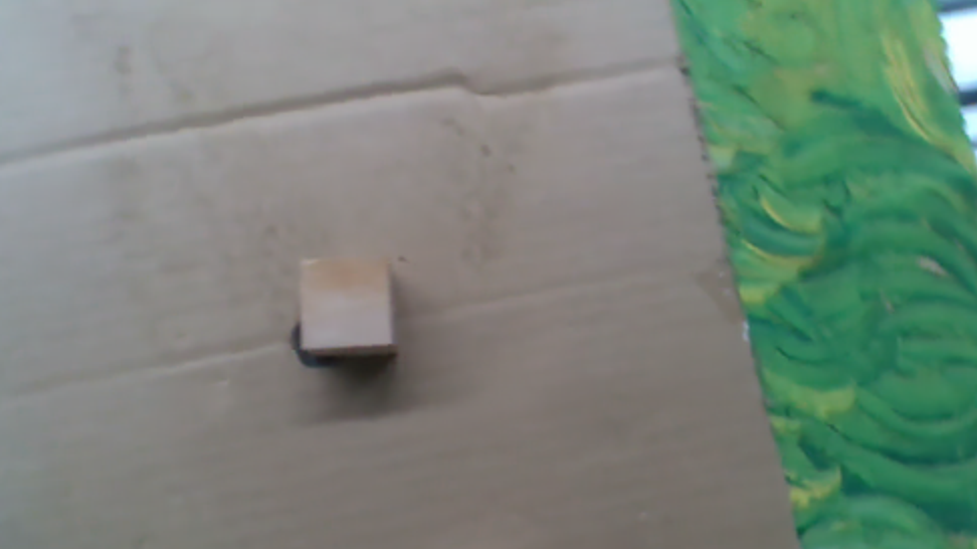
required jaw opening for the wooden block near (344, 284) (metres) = 0.031
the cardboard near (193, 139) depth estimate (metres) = 0.343
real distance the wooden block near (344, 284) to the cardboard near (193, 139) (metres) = 0.092
